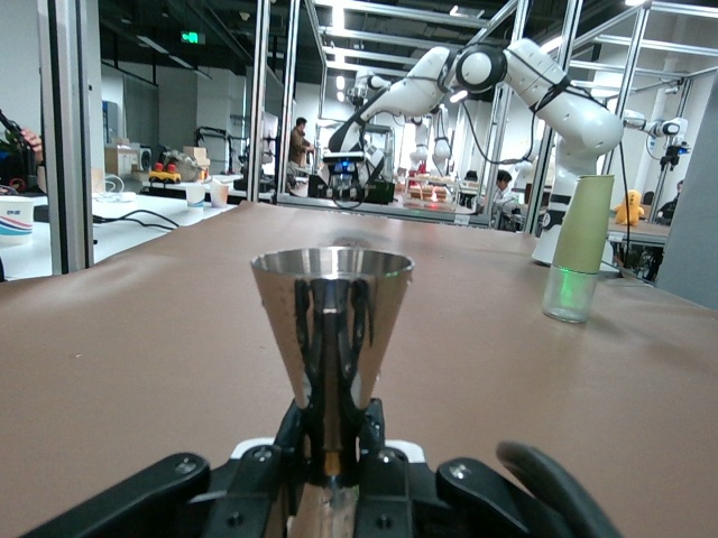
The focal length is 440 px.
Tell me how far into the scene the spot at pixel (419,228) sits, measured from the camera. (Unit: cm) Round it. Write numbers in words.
One hundred sixty-four centimetres
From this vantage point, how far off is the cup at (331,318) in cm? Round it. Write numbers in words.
Eleven centimetres
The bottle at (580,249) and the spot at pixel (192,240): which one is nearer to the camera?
The bottle at (580,249)
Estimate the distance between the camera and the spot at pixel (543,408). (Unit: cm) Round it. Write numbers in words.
Forty-two centimetres
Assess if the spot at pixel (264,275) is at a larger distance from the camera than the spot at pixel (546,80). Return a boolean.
False
